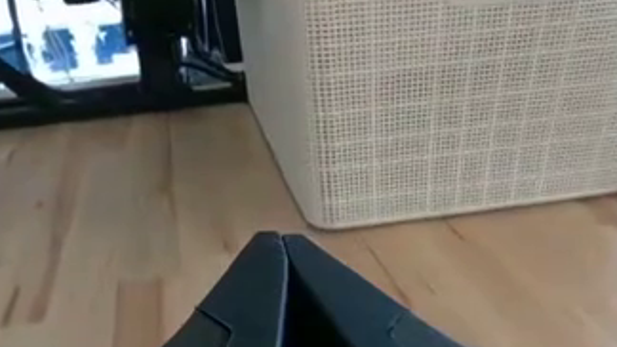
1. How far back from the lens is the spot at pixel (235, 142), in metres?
About 0.633 m from the camera.
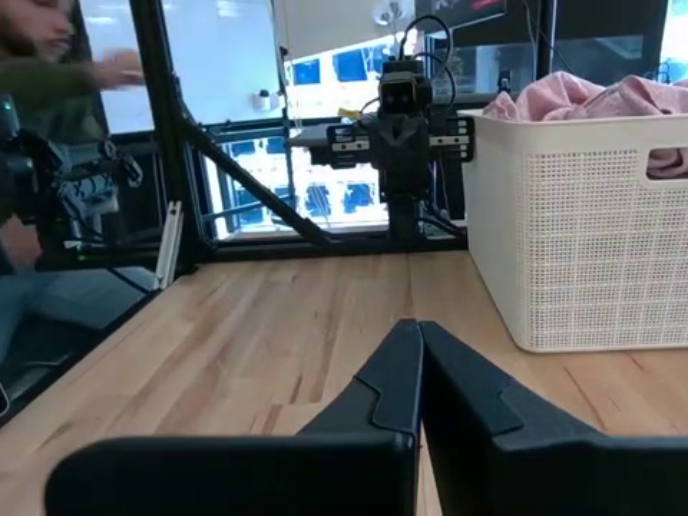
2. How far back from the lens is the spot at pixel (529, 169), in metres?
About 0.363 m from the camera.
